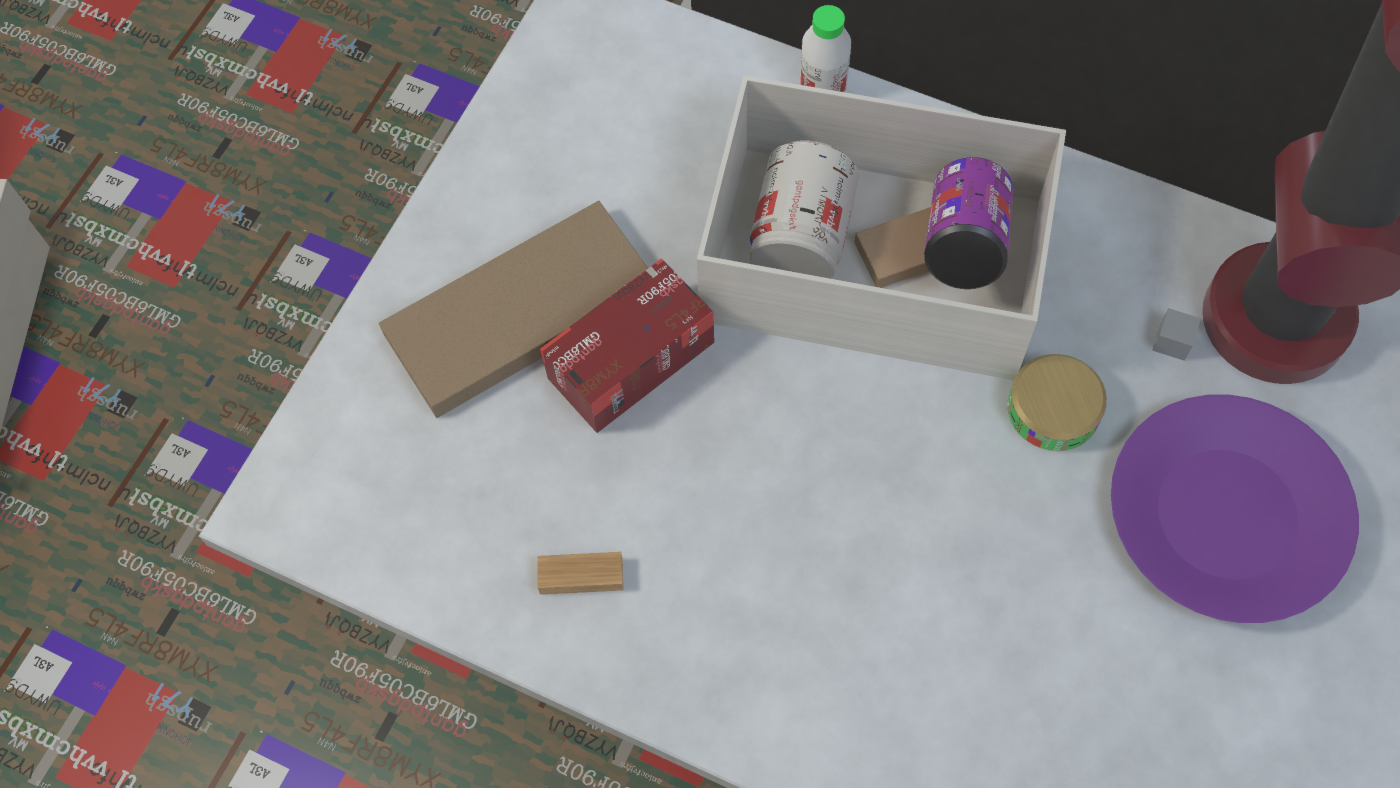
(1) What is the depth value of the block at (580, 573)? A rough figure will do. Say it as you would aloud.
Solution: Five feet
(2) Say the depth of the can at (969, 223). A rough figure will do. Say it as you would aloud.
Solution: Five feet
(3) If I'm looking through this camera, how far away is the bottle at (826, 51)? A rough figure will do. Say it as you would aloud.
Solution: Five feet
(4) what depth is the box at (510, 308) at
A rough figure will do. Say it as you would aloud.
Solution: Five feet
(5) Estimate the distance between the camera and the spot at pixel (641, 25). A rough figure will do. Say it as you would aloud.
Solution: Six feet
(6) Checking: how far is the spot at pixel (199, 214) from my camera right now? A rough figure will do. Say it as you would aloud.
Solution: Eight feet
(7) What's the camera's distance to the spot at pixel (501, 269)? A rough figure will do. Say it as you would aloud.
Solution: Five feet
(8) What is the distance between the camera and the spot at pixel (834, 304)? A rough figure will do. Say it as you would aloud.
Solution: Five feet
